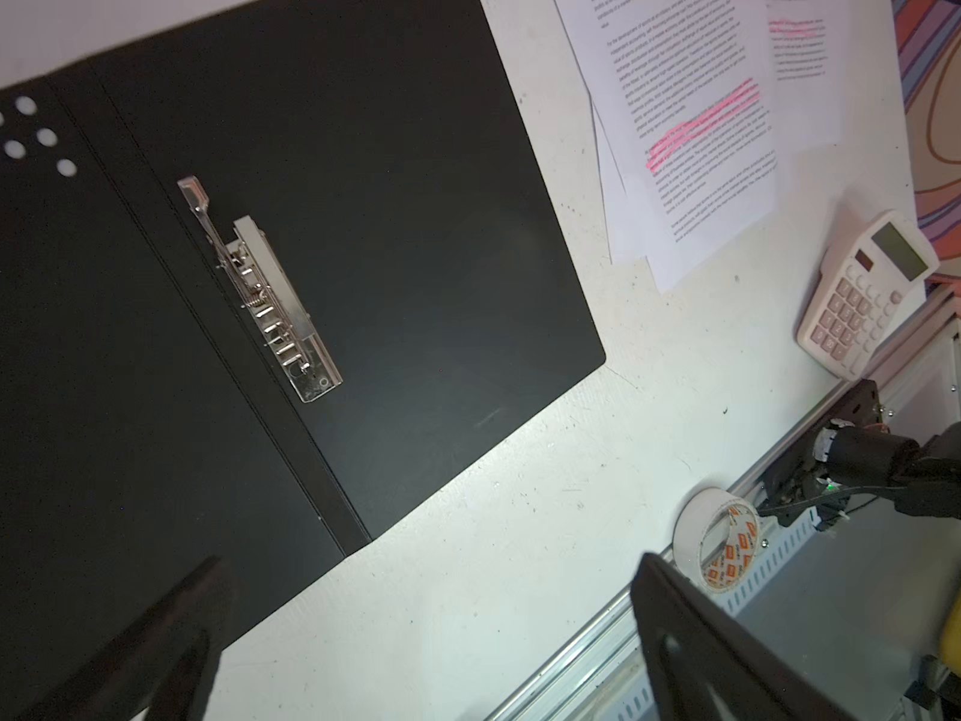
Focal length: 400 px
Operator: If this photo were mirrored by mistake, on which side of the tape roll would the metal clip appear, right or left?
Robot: Right
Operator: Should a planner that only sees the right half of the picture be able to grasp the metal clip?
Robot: No
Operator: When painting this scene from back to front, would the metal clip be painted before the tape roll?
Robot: No
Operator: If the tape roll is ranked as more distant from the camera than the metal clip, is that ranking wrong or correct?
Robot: Correct
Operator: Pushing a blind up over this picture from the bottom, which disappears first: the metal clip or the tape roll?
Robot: The tape roll
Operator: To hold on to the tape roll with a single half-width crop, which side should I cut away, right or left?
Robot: Left
